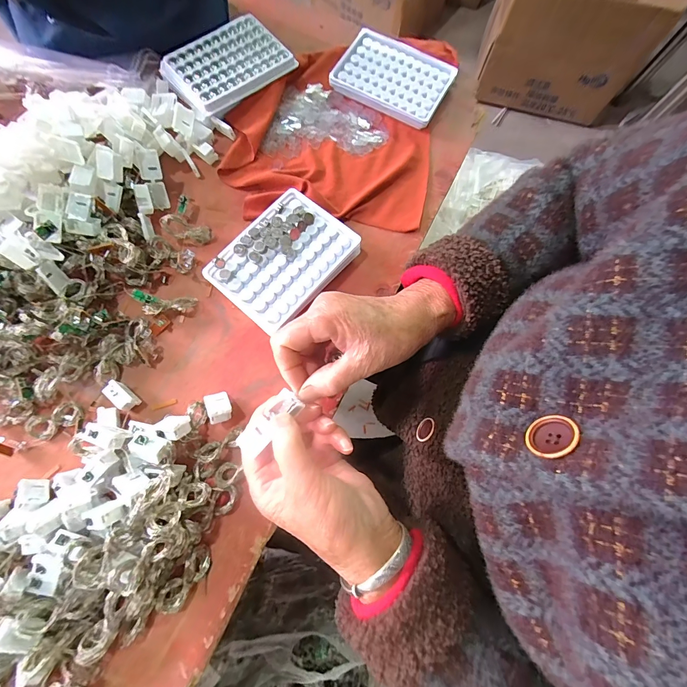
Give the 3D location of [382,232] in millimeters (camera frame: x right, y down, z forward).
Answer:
(42, -121, 374)

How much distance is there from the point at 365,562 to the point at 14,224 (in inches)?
15.75

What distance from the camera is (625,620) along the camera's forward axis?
0.130m

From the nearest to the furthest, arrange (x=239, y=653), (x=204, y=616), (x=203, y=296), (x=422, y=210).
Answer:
(x=204, y=616) → (x=203, y=296) → (x=422, y=210) → (x=239, y=653)

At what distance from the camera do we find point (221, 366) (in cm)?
32.5

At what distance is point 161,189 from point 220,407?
24.0 cm

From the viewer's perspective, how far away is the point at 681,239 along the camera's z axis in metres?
0.153

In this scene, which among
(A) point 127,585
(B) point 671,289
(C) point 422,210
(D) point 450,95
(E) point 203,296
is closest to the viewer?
(B) point 671,289

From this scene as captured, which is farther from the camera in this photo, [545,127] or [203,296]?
[545,127]

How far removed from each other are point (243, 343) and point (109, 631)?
0.780 feet

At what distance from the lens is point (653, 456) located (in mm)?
131

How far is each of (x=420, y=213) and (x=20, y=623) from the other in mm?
477

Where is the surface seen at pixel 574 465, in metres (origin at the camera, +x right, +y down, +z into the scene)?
(0.101, 0.053, 0.150)

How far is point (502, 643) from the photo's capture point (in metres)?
0.219

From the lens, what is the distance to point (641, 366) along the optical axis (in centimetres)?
15.6

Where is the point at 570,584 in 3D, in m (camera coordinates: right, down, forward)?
(0.101, 0.108, 0.153)

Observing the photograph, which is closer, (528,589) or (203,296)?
(528,589)

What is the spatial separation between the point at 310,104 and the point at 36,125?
27.2cm

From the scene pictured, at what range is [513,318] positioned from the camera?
0.236 m

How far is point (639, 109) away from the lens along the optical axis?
1232mm

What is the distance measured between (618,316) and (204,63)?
18.43 inches

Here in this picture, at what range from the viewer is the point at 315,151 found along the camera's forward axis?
392 millimetres

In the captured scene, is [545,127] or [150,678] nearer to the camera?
[150,678]
